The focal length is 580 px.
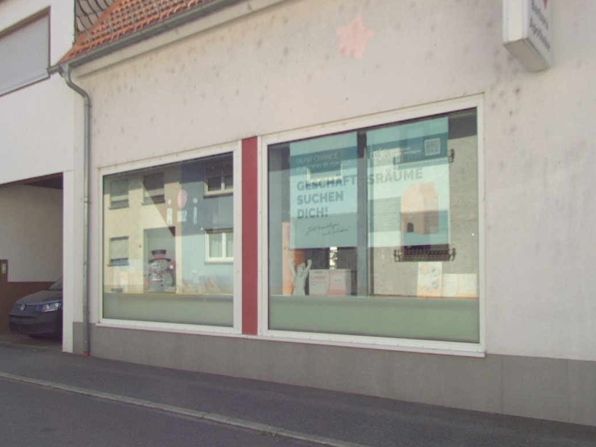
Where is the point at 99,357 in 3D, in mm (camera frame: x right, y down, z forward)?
(-3491, 2279, 9680)

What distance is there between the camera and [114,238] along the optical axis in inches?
405

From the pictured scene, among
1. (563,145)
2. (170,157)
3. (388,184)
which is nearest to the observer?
(563,145)

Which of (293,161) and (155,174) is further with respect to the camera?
(155,174)

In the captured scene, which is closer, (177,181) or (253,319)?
(253,319)

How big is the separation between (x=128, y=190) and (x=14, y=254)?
504cm

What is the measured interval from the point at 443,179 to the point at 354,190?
3.61 ft

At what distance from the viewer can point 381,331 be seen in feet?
23.0

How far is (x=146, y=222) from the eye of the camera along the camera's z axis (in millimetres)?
10199

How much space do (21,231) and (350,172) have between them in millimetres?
9850

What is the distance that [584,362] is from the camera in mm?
5761

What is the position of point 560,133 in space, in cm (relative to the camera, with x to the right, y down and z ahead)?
(255, -84, 607)

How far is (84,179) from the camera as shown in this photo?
1026cm

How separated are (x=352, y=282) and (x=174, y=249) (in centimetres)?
374

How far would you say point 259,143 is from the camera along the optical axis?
8078 millimetres

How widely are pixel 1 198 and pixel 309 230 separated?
9.28m

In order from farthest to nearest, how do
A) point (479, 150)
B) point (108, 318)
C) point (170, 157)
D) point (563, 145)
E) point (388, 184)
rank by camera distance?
point (108, 318) → point (170, 157) → point (388, 184) → point (479, 150) → point (563, 145)

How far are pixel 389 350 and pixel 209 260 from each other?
3.67 m

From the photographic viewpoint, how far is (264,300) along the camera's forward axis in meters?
7.88

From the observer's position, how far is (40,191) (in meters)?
14.2

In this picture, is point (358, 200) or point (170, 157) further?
point (170, 157)

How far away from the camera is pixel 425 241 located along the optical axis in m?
6.82

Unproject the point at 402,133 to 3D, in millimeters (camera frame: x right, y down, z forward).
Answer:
(1206, -1023, 7042)
